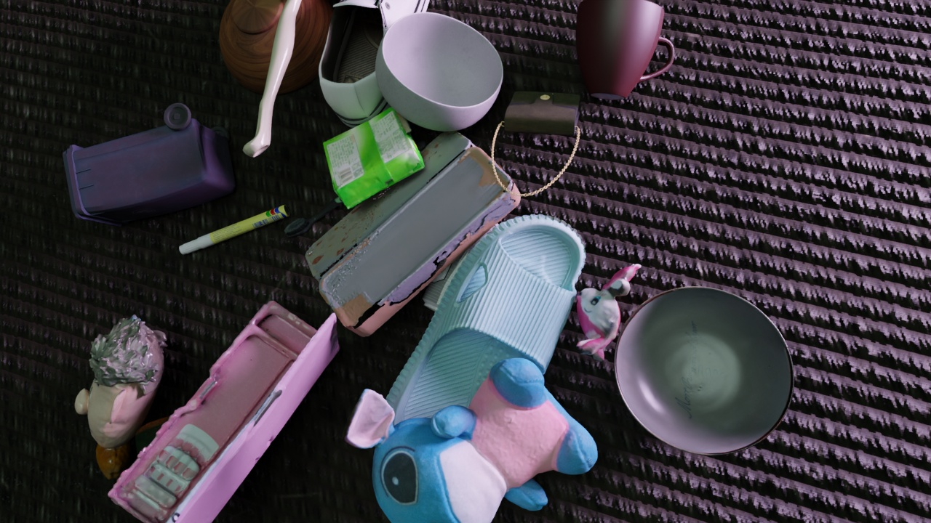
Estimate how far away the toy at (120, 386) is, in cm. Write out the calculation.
Edges: (158, 329), (104, 476)
True size across the view: about 16.2 cm
Size in pixels = sqrt((158 - 104)^2 + (476 - 329)^2) = 157 px
Focal length: about 670 px
Distance = focal length * true size / size in pixels = 670 * 16.2 / 157 = 69.1 cm
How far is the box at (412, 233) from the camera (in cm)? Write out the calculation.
Edges: (324, 301), (490, 158)
True size across the view: about 22.3 cm
Size in pixels = sqrt((490 - 324)^2 + (301 - 158)^2) = 219 px
Distance = focal length * true size / size in pixels = 670 * 22.3 / 219 = 68.2 cm
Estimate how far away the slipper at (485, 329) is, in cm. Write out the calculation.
Edges: (535, 215), (430, 417)
True size across the view: about 21.6 cm
Size in pixels = sqrt((535 - 430)^2 + (417 - 215)^2) = 228 px
Distance = focal length * true size / size in pixels = 670 * 21.6 / 228 = 63.5 cm
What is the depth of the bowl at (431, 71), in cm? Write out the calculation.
Edges: (375, 71), (503, 71)
True size across the view: about 13.6 cm
Size in pixels = 503 - 375 = 128 px
Distance = focal length * true size / size in pixels = 670 * 13.6 / 128 = 71.2 cm
